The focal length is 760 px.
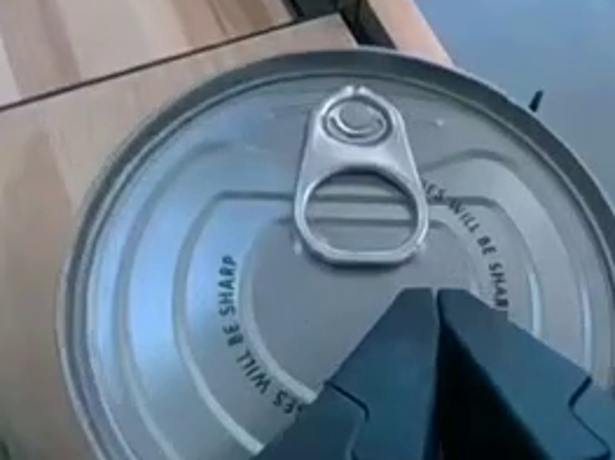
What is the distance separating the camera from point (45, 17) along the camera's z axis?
0.882 ft

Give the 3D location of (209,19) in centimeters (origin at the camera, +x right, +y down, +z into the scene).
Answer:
(-3.5, -7.6, 27.3)

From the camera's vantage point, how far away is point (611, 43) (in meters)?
1.379

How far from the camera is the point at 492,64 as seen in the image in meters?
1.345

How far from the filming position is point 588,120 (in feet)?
4.271

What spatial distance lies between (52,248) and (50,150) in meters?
0.035

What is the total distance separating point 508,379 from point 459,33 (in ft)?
4.513

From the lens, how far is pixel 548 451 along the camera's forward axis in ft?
0.201

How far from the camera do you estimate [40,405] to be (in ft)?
0.695

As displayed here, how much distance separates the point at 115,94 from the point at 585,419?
220 mm

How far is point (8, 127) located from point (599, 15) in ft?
4.538

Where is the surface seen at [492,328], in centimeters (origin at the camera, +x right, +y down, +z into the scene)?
(2.2, 1.2, 8.9)

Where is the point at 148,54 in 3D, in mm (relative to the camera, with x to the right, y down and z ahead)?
(-54, -61, 264)

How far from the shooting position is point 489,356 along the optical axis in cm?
8.1

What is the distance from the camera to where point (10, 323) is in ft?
0.734

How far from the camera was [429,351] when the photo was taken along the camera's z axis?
84mm

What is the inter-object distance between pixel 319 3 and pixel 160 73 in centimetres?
6.0
